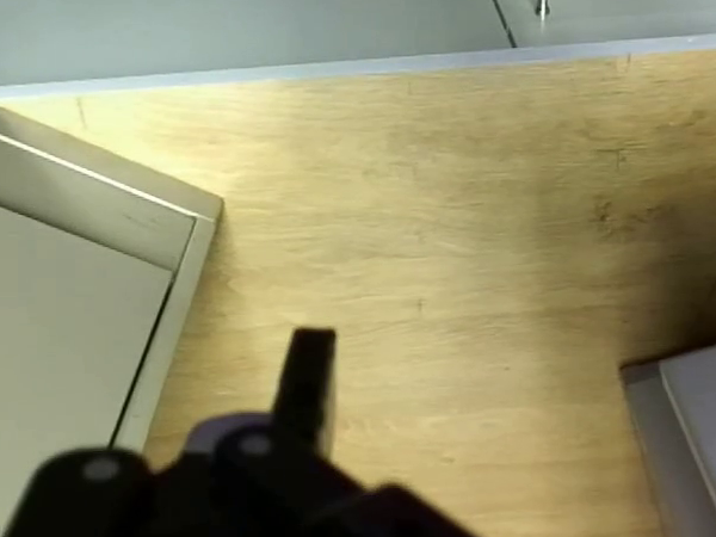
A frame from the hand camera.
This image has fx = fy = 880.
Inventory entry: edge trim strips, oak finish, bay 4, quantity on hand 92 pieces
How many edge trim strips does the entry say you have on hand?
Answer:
92 pieces
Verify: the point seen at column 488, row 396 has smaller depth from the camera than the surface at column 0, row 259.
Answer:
no
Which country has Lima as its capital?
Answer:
Peru
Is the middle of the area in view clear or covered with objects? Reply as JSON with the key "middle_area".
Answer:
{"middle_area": "clear"}
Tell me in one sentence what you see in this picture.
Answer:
A wood-grain surface with pale, straight-edged objects at the left and lower right, a grey panel along the top, and my dark, blurry gripper at the bottom.
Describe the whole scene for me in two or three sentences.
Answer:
I'm looking at a yellowish wood-grain surface with a few dark marks on it, bordered at the top by a grey panel with a light edge. A pale grey, straight-edged object with a raised rim comes in from the left, and the corner of another greyish object shows at the lower right. My own dark gripper is out of focus at the bottom.
